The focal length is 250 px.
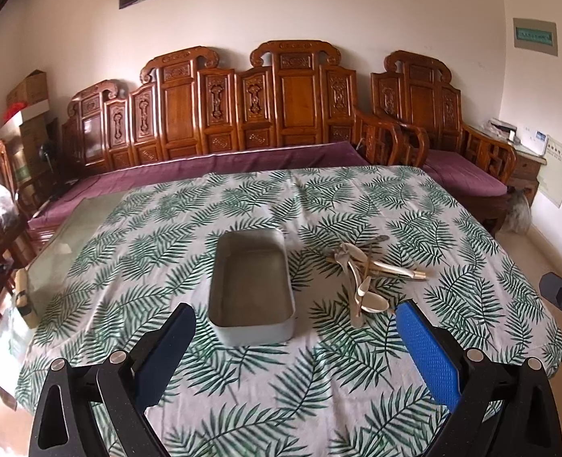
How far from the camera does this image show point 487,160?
107.0cm

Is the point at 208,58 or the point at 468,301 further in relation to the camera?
the point at 208,58

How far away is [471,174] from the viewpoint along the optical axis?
99.5 centimetres

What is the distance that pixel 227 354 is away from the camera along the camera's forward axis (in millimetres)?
318

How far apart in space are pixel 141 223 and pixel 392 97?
1.484 metres

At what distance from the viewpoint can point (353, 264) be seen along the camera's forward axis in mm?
419

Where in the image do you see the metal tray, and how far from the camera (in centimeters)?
[252, 286], 42.1 centimeters

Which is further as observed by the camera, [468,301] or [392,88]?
[392,88]

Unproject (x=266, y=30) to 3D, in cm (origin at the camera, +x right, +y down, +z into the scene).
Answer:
(-10.7, -115.2, 111.2)

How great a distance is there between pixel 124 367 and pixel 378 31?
69.26 inches

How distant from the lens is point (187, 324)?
0.352 ft

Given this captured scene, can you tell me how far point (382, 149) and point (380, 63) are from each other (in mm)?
731

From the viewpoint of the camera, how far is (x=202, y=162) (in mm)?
1253

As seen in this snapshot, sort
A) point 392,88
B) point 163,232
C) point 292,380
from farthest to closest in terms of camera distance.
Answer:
point 392,88 > point 163,232 > point 292,380

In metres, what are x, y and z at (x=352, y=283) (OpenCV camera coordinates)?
(0.124, 0.096, 0.413)

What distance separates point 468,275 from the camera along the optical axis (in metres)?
0.392

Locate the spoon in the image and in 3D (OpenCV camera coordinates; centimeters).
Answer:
[372, 302], at (14.0, 11.5, 35.3)

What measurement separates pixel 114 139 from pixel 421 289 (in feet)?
5.884

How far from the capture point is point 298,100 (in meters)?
1.285
